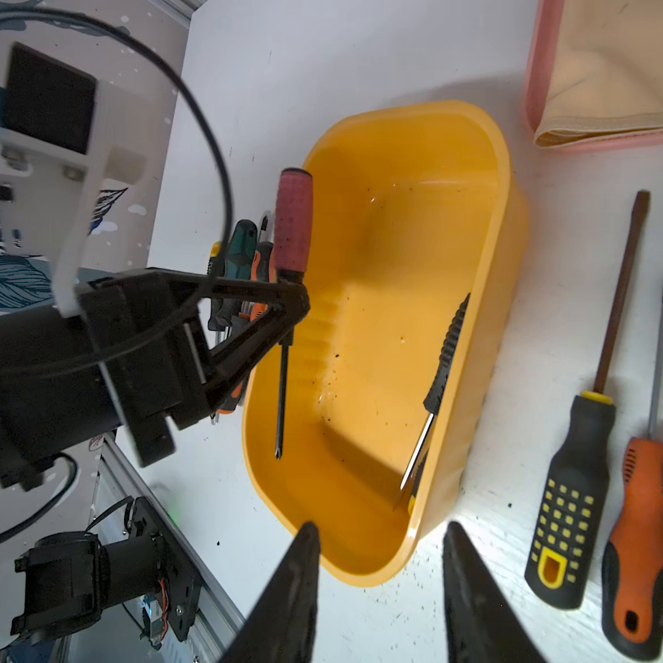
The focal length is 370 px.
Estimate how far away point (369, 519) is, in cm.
24.3
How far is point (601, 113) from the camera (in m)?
0.189
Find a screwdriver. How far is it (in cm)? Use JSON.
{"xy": [578, 475], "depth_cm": 17.2}
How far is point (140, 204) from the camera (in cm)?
64.8
